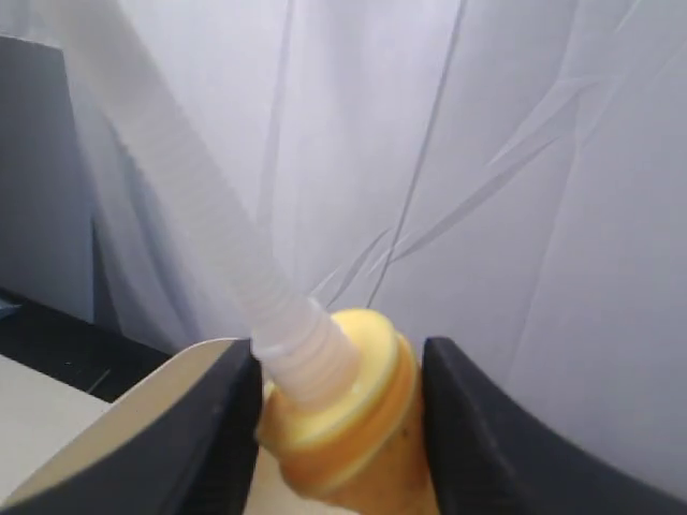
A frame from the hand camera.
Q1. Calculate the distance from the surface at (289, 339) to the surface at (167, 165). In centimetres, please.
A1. 3.9

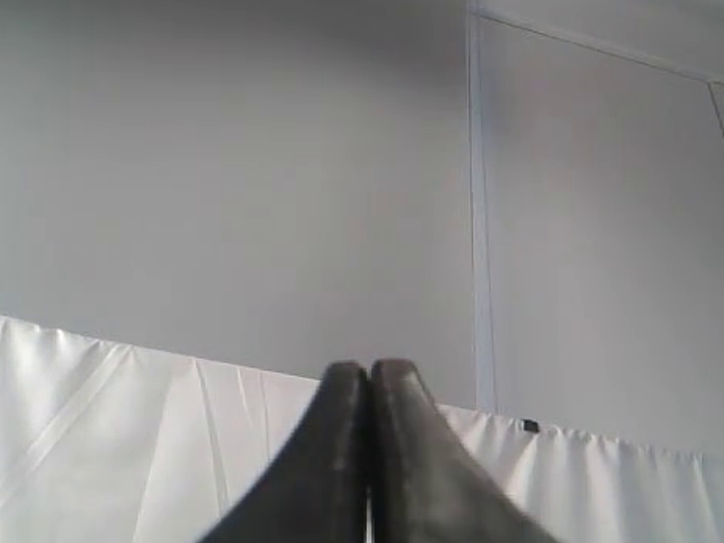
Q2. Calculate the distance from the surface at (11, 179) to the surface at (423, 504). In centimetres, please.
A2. 124.1

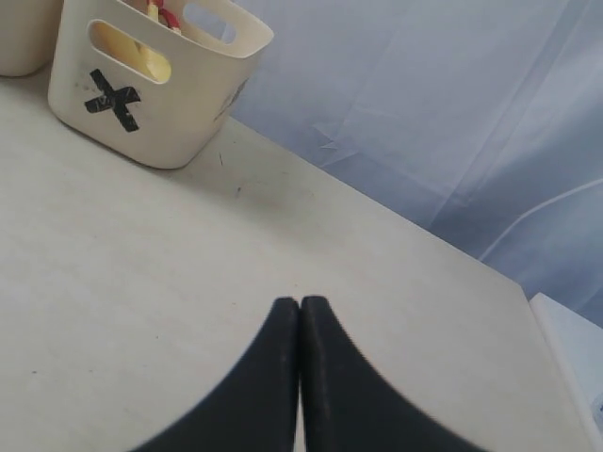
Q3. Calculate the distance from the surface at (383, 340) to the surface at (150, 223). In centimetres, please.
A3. 24.2

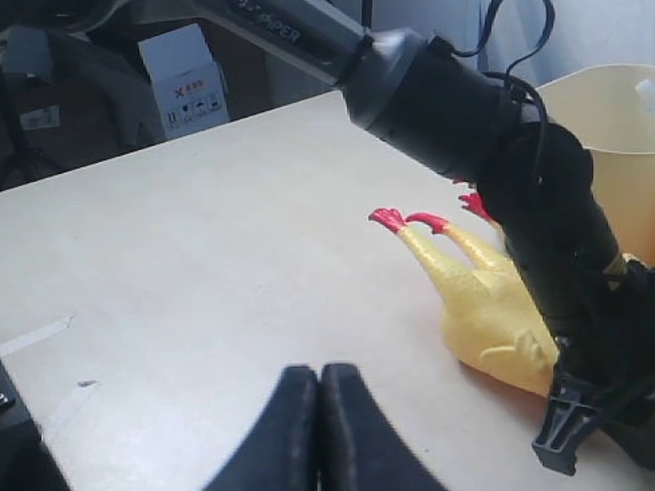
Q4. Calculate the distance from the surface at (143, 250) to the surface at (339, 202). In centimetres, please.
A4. 24.2

